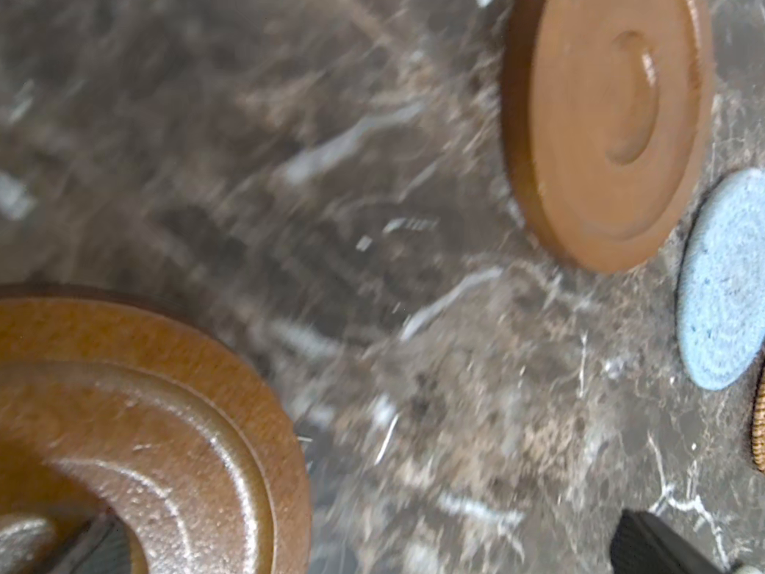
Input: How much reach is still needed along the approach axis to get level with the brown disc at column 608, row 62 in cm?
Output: roughly 10.7cm
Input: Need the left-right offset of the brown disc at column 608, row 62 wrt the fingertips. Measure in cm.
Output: 7.7cm right
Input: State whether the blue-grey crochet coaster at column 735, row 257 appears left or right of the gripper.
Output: right
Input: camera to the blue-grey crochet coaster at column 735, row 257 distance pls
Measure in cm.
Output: roughly 24.0cm
